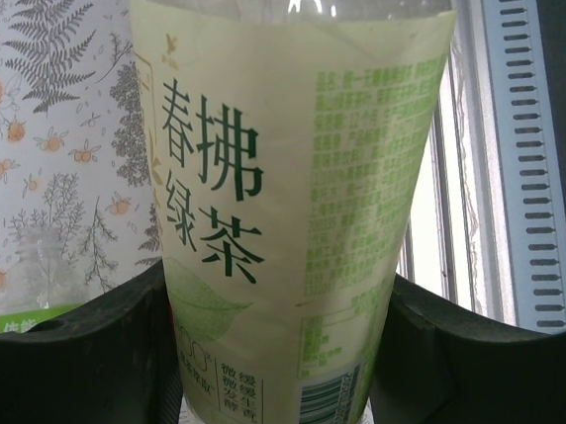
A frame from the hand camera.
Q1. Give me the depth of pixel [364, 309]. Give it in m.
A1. I'd estimate 0.073 meters.

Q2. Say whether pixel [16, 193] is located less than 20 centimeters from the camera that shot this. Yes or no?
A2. No.

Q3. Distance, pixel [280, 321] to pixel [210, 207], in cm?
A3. Around 2.4 centimeters.

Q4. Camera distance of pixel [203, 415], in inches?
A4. Around 3.7 inches.

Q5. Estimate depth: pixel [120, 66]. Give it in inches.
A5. Estimated at 13.9 inches.

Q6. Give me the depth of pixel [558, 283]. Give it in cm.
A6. About 28.4 centimeters.

